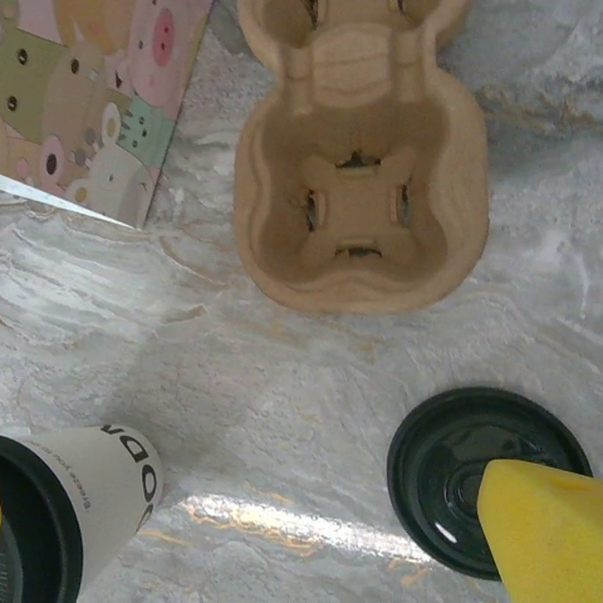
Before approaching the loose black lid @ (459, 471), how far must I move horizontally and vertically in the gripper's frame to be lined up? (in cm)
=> In gripper coordinates, pointing the fingers straight at the loose black lid @ (459, 471) calls for a shift of 10.3 cm right and 9.5 cm down.
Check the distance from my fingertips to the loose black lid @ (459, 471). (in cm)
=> Around 17.3 cm to the loose black lid @ (459, 471).
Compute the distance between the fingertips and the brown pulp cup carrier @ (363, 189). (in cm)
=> About 19.0 cm straight-line.
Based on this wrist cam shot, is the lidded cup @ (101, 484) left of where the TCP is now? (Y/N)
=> Y
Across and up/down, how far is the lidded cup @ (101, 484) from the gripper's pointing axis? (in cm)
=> The alignment correction needed for the lidded cup @ (101, 484) in the gripper frame is 6.0 cm left and 9.6 cm down.
